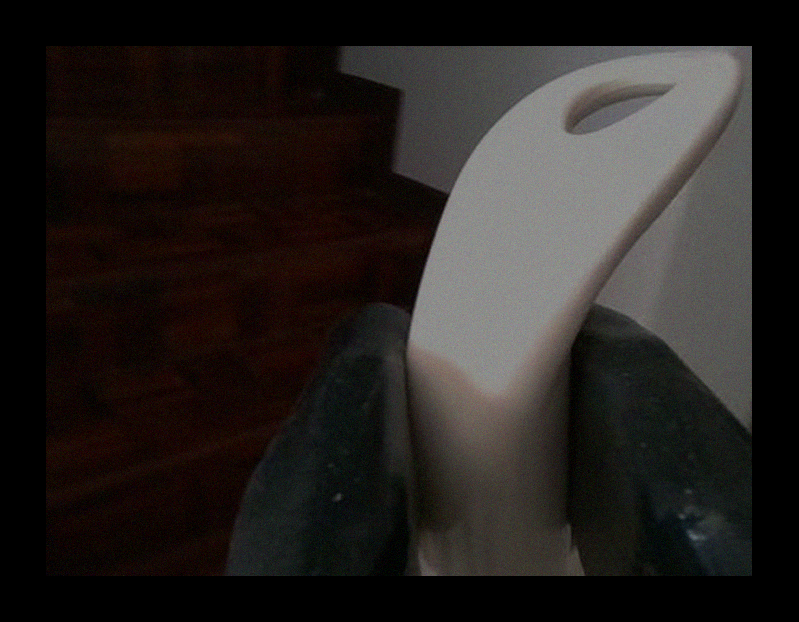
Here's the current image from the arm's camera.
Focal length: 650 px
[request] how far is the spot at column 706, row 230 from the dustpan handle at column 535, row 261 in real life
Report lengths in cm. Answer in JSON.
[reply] {"value_cm": 91.1}
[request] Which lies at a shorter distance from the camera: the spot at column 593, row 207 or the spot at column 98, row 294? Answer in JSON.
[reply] {"value": "spot at column 593, row 207"}
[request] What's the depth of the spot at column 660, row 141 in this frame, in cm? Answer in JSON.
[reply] {"value_cm": 6.9}
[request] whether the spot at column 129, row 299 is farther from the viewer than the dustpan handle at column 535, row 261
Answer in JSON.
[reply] {"value": true}
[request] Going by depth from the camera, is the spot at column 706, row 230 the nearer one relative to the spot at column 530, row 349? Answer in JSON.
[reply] {"value": false}
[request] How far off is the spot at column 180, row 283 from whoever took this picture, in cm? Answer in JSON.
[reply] {"value_cm": 88.8}
